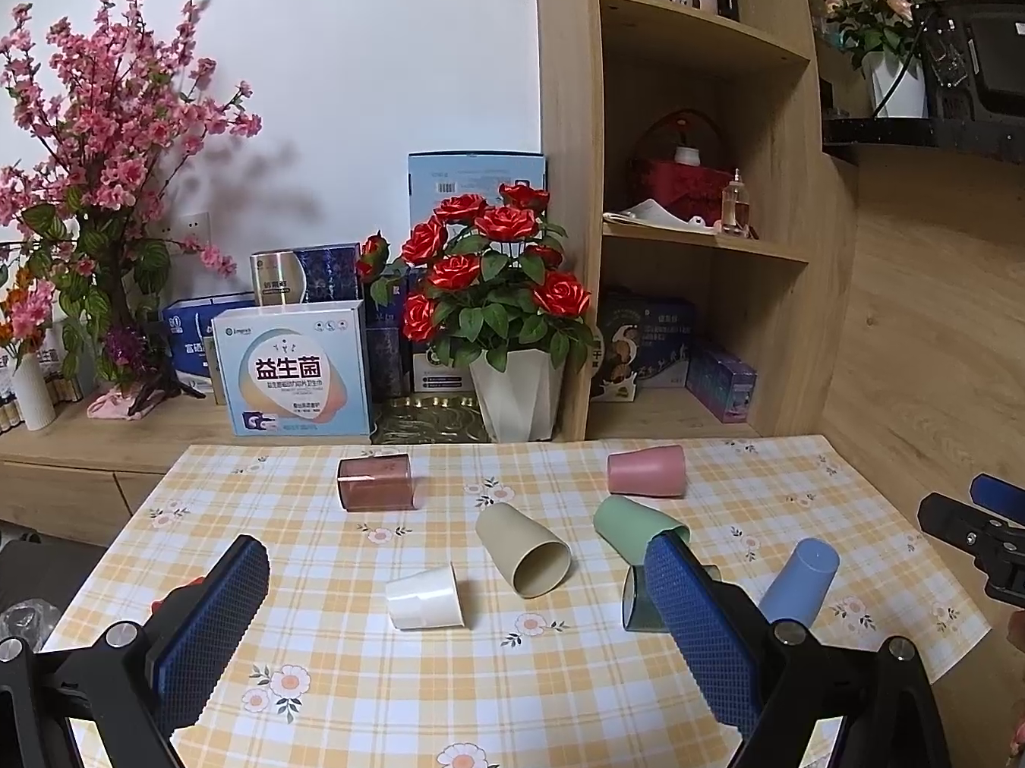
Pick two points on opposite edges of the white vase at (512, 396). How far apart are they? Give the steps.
True size ≈ 13.1 cm
Endpoints: (478, 399), (558, 392)
Size in pixels = √((558 − 478)² + (399 − 392)²) = 80 px
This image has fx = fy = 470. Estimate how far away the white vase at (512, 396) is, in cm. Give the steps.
Depth = focal length × true size / size in pixels = 470 × 13.1 / 80 = 77.0 cm
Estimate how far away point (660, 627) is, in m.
0.384
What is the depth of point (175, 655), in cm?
6.3
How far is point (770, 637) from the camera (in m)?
0.063
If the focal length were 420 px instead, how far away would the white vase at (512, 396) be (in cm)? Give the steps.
Depth = focal length × true size / size in pixels = 420 × 13.1 / 80 = 68.8 cm
